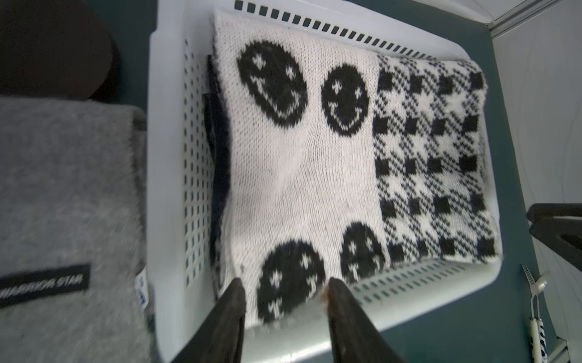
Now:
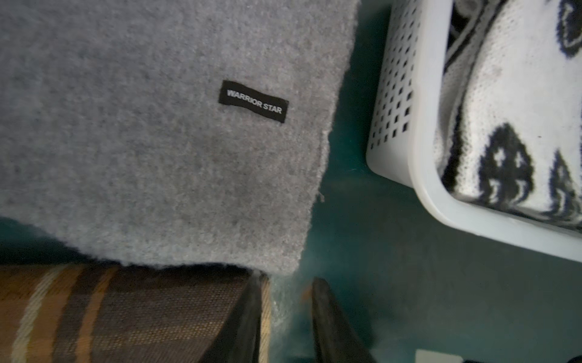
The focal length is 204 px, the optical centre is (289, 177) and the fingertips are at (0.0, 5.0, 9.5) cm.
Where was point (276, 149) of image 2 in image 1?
[83, 321]
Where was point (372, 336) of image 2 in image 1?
out of view
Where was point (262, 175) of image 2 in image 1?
[73, 354]
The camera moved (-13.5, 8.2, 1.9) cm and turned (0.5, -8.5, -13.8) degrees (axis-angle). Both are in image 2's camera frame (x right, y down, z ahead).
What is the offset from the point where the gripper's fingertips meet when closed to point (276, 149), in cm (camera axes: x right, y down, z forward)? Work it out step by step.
Same point in image 1: (83, 321)
Lens distortion: small
Corrected for the turn = (83, 321) rotated by (-0.5, 8.5, 13.8) degrees = (112, 261)
Parallax in x = 112 - 276 = -164 px
Pixels from centre = 112 - 289 = -177 px
Depth = (focal length * move right - pixels from centre * move ahead) / parallax = (204 * (-13.5) - (-177) * 1.9) / (-164) = (-2754 - (-336.3)) / (-164) = -2417.7 / (-164) = 14.7 cm
Right of the camera = (x - centre x) * depth / focal length = (276 - 289) * 14.7 / 204 = -0.9 cm
Down from the camera = (y - centre y) * depth / focal length = (149 - 177) * 14.7 / 204 = -2.0 cm
From the fingertips = (right, down, depth) - fingertips = (-0.9, -2.0, 14.7) - (0.0, 5.0, 9.5) = (-0.9, -7.0, 5.2) cm
Would closing now pinch that exact spot? no
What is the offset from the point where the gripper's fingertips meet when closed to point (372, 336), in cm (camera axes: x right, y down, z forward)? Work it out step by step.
Same point in image 1: out of view, so can't triangulate
Depth: about 20.5 cm
Right of the camera: about 8.4 cm
Down from the camera: about 15.1 cm
From the fingertips = (right, down, depth) - fingertips = (8.4, 15.1, 20.5) - (0.0, 5.0, 9.5) = (8.4, 10.1, 11.0) cm
Would closing now pinch that exact spot? no
